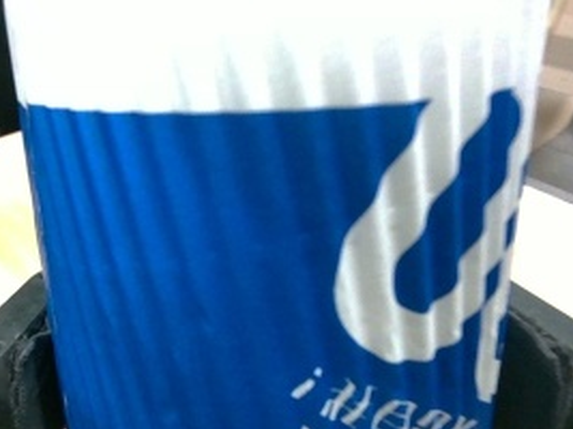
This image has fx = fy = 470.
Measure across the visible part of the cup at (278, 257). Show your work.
Actual span ≈ 5.8 cm
Opposite edges: (43, 257), (511, 257)
Apparent span = 511 - 43 = 468 px
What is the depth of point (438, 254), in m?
0.05
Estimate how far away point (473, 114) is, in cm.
4.6
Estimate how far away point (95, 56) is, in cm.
4.4
